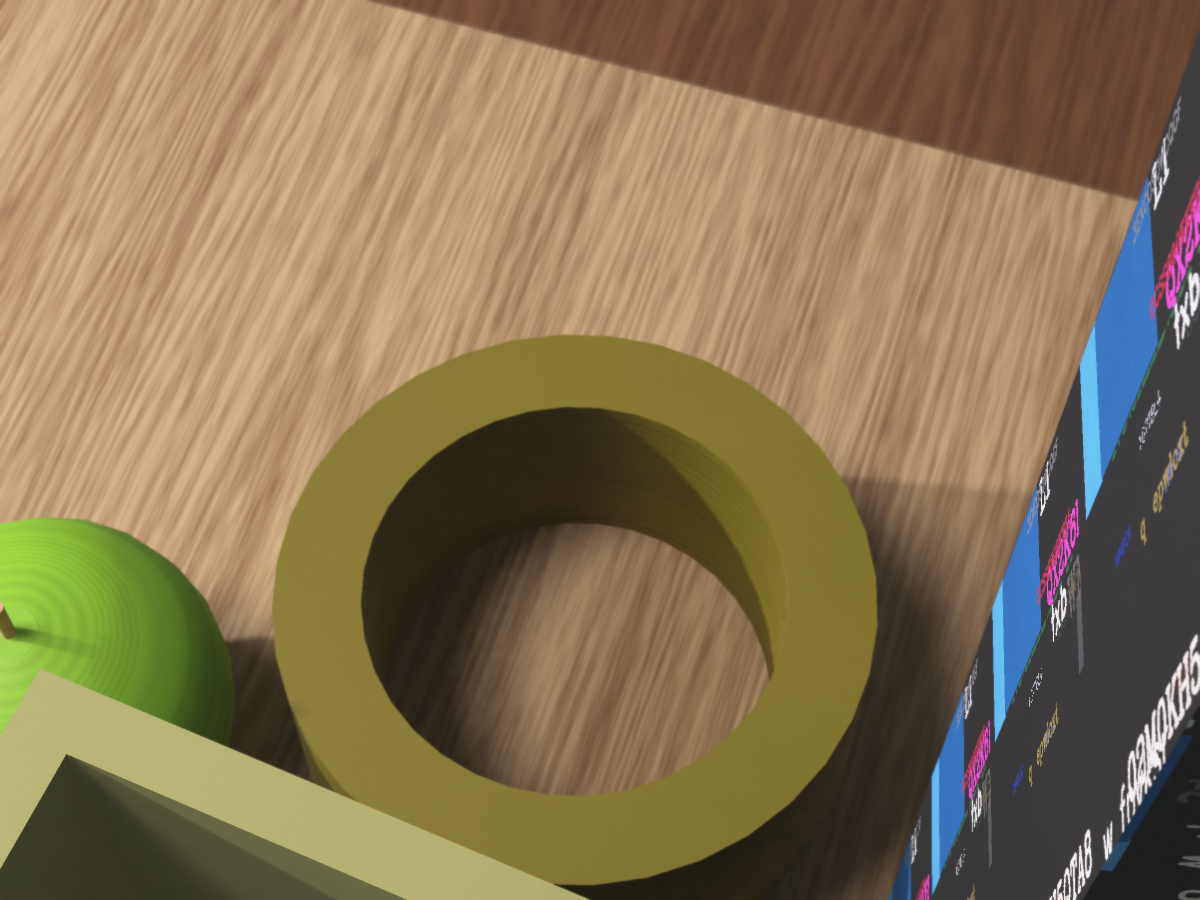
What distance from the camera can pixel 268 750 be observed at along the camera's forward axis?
0.453m

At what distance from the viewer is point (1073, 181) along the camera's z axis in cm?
156.1

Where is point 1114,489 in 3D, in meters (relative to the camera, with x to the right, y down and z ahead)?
(0.053, 0.004, 0.240)

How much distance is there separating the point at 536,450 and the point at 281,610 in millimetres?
62

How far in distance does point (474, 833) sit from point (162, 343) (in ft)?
0.498

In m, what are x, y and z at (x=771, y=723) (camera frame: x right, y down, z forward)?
(0.030, 0.047, 0.404)

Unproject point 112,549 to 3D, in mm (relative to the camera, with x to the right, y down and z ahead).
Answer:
(-86, 18, 414)

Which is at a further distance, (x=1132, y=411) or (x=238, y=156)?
(x=238, y=156)

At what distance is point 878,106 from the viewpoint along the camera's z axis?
1.590m

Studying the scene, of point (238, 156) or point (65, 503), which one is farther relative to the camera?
point (238, 156)

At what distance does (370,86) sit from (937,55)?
113.5 centimetres

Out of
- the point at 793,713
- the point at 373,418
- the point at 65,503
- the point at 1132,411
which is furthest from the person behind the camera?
the point at 65,503

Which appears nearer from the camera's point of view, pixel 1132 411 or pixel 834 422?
pixel 1132 411

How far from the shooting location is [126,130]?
523 millimetres

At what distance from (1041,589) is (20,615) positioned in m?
0.192

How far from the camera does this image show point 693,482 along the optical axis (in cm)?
44.5

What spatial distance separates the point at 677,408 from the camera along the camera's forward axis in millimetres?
434

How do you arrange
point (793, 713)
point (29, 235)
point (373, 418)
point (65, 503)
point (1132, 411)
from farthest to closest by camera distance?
point (29, 235) > point (65, 503) > point (373, 418) > point (793, 713) > point (1132, 411)

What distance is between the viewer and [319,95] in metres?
0.527

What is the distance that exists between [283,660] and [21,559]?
0.159 ft

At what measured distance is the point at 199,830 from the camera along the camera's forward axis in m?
0.276

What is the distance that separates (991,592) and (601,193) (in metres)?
0.124

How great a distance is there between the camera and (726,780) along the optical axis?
1.310 ft
